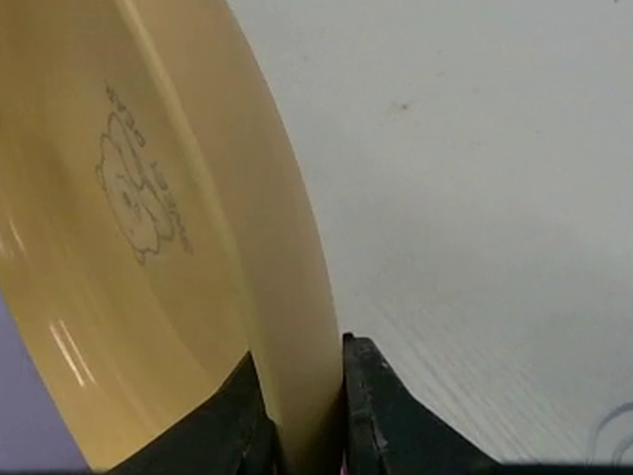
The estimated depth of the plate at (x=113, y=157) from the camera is 19.4 centimeters.
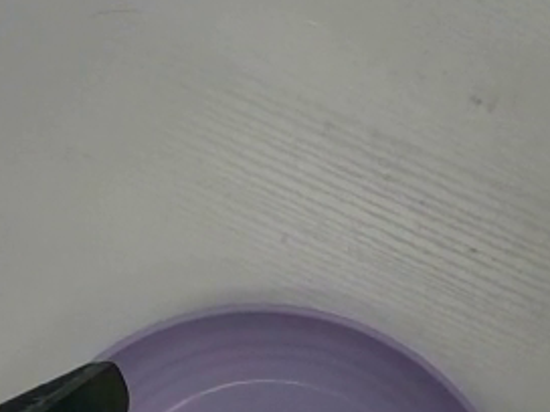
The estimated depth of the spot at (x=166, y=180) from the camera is 32.3 centimeters.
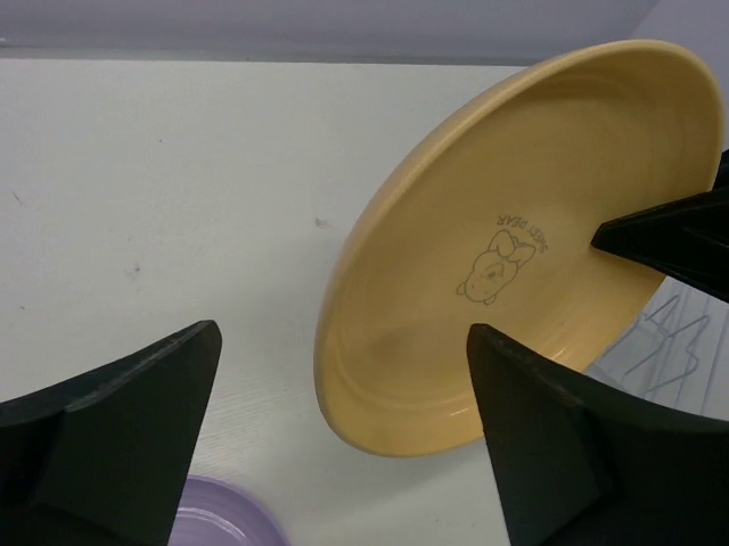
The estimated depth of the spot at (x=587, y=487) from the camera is 7.2 centimeters.
